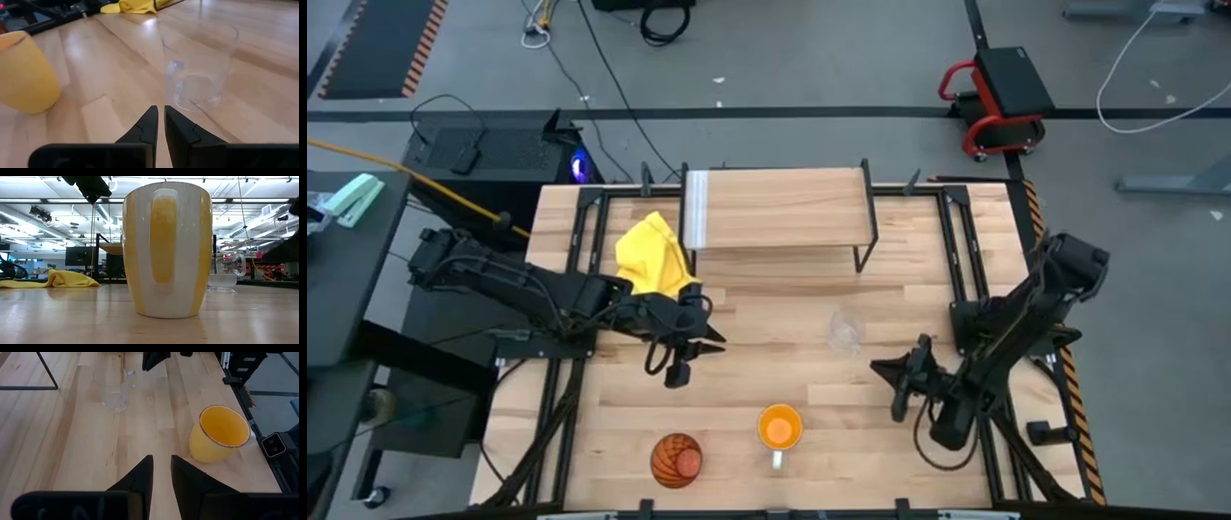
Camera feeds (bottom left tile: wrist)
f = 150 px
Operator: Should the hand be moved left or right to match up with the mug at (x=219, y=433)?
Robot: Right
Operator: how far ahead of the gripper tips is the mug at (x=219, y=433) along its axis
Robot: 0.199 metres
